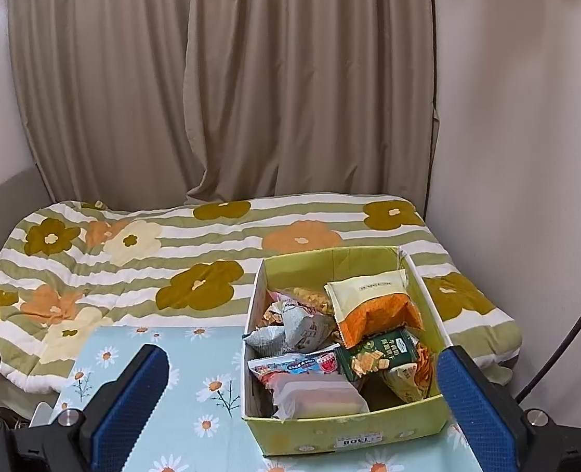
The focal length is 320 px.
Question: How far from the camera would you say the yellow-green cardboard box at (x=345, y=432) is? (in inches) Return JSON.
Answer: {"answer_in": 12.0}

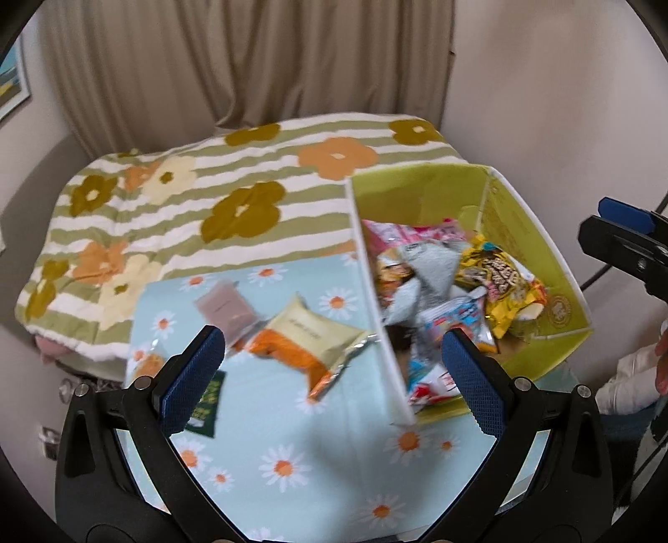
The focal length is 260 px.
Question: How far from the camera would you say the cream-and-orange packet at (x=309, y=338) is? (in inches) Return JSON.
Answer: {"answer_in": 11.1}

